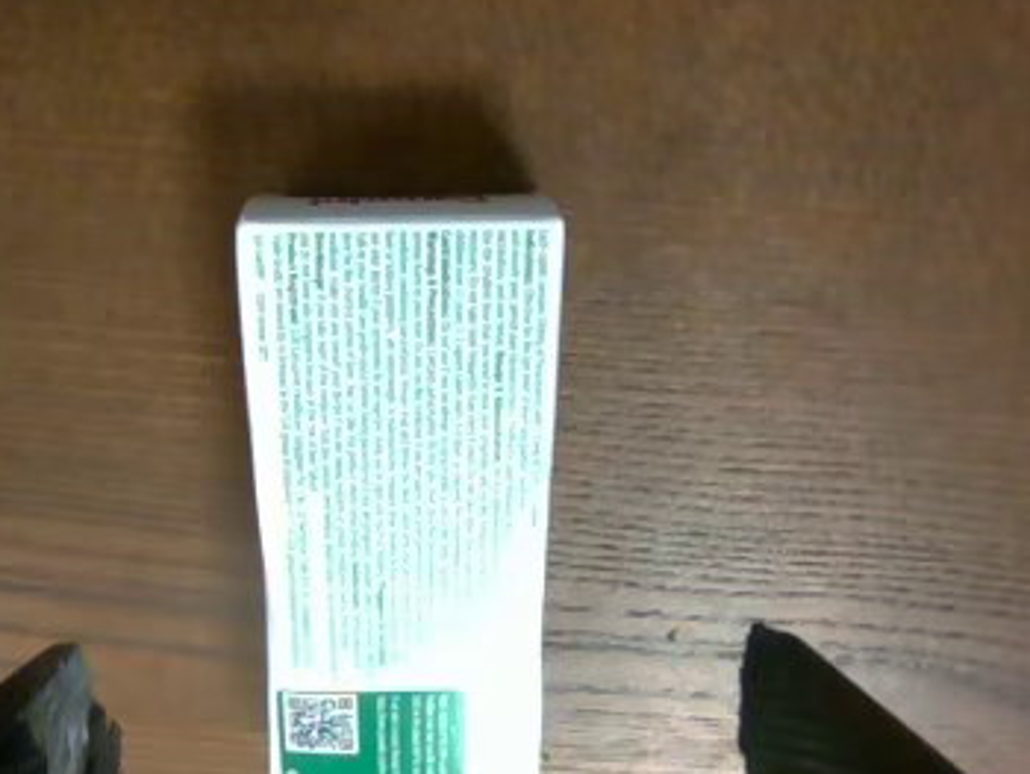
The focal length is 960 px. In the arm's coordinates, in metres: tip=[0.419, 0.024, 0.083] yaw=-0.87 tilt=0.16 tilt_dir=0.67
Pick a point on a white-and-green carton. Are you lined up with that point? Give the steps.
White-and-green carton: pixel (398, 289)
Spot straight below the gripper: (379, 451)
Error right in the image ≈ 0.003 m
Error up in the image ≈ 0.027 m
Image right, in the arm's axes = (cos(yaw), sin(yaw)) = (cos(-0.87), sin(-0.87)) = (0.645, -0.764)
Image up, in the arm's axes = (-sin(yaw), cos(yaw)) = (0.764, 0.645)
Move = error right × image right + error up × image up = 0.003 × (0.645, -0.764) + 0.027 × (0.764, 0.645) = (0.023, 0.015) m
New position = tip + move = (0.419, 0.024) + (0.023, 0.015) = (0.442, 0.039) m
Distance to move = √(0.023² + 0.015²) = 0.027 m
Lined up (within 0.02 m)? 0.027 ≥ 0.02, so no
